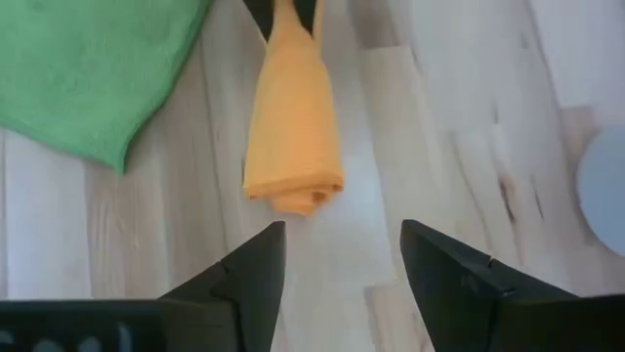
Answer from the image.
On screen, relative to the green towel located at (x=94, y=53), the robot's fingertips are lower.
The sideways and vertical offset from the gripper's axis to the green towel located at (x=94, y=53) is 147 mm left and 59 mm up.
